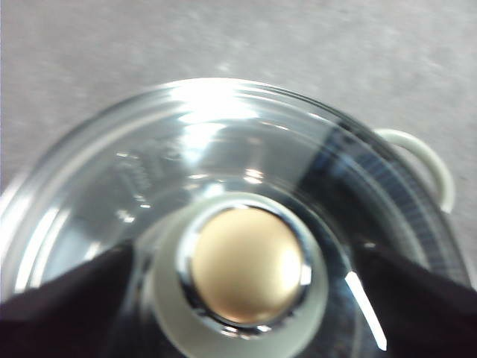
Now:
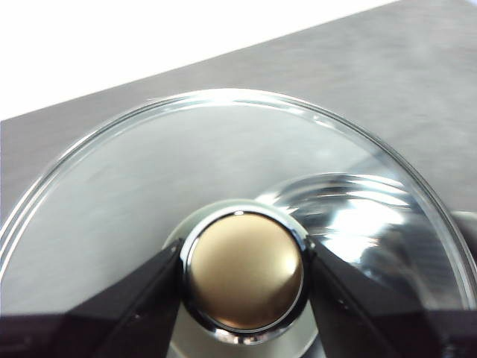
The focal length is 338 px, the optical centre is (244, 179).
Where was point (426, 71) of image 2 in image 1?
out of view
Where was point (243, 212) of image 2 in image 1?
moved
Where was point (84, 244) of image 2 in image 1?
out of view
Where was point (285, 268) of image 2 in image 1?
moved
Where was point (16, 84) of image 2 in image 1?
out of view
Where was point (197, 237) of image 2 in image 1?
moved
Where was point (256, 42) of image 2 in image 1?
out of view
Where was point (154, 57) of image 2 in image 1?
out of view
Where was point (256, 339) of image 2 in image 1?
moved
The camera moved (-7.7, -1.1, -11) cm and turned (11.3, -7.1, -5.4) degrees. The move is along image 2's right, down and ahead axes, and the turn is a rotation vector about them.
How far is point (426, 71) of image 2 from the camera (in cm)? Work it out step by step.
Match in image 1: out of view, so can't triangulate
Estimated depth ≈ 63.4 cm
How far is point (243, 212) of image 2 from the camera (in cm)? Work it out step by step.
Match in image 1: it moved, so can't triangulate
Estimated depth ≈ 10.7 cm
